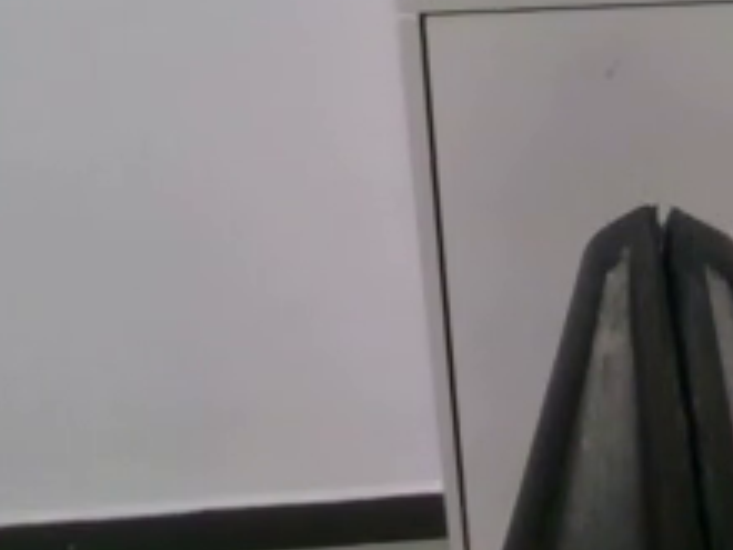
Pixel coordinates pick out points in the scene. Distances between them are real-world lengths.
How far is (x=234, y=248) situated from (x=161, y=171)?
8.9 cm

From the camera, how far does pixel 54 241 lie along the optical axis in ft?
3.042

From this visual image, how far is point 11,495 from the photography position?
3.747 ft

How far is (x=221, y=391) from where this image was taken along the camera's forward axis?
1.043 metres

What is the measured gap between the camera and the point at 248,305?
96.9cm

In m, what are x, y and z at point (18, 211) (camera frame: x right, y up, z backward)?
(-0.264, 0.049, -0.910)

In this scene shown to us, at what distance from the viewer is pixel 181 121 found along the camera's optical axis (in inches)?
33.42

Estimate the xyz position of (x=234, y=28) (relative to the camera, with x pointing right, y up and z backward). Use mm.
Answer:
(-88, 173, -798)

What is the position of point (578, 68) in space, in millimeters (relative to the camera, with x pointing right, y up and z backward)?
(96, 94, -486)

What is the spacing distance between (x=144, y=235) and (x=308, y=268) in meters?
0.131

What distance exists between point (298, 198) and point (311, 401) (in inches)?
9.42

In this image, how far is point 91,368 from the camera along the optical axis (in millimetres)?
1025

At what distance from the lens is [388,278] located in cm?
94.6

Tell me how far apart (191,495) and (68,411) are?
0.158m

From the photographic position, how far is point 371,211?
2.951 ft

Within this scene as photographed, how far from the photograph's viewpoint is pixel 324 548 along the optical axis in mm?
1182
